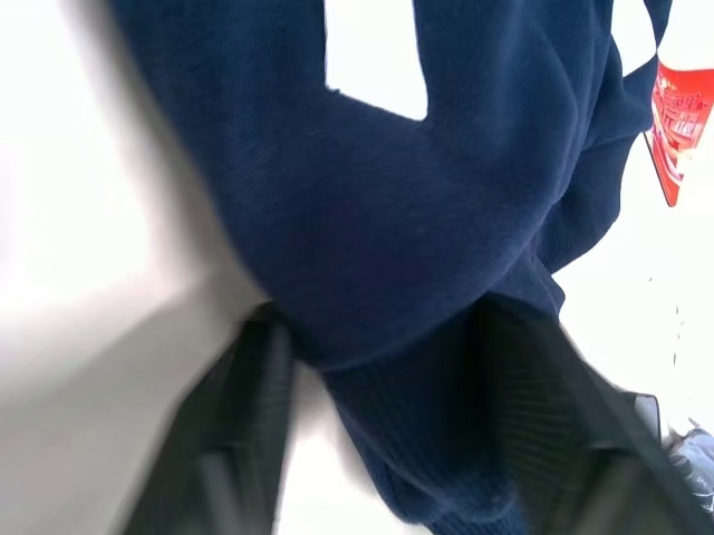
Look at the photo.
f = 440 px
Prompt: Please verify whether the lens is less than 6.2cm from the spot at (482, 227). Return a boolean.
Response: False

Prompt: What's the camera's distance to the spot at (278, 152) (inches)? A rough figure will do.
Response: 3in.

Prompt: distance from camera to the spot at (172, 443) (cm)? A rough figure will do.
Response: 6cm.

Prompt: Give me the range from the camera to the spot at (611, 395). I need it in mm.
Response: 64mm.

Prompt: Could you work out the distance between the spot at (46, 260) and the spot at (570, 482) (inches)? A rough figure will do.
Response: 4in.

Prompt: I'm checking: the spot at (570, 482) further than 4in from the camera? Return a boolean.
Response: False

